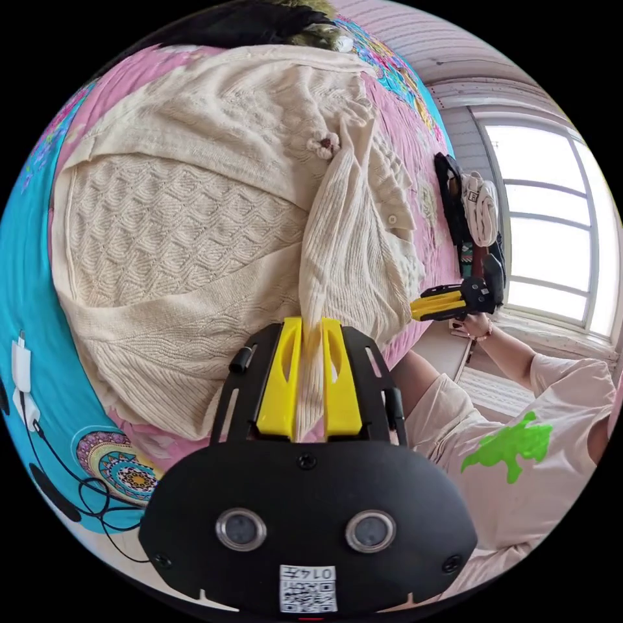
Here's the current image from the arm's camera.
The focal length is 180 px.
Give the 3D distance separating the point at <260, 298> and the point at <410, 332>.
0.442m
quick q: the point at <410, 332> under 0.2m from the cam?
nope
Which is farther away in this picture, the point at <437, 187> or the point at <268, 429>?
the point at <437, 187>
